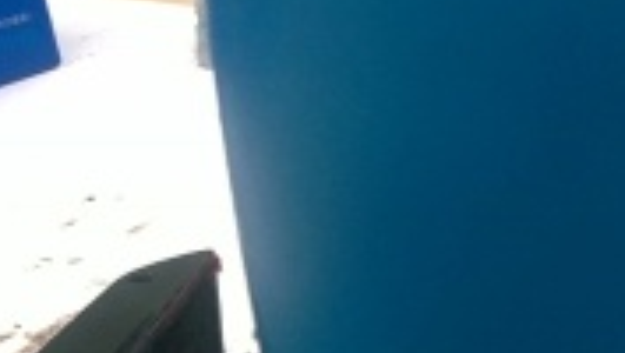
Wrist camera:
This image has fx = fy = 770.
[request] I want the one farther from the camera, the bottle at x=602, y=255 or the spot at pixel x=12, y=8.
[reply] Probably the spot at pixel x=12, y=8.
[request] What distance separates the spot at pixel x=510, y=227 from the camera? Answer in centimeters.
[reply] 4.3 cm.
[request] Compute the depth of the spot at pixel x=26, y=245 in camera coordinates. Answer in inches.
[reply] I'd estimate 11.9 in.
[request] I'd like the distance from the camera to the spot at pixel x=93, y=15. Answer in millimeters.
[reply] Roughly 587 mm from the viewpoint.
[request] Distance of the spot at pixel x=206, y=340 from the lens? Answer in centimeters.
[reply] The camera is 9.7 cm from the spot at pixel x=206, y=340.
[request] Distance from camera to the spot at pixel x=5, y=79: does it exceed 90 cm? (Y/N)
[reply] N
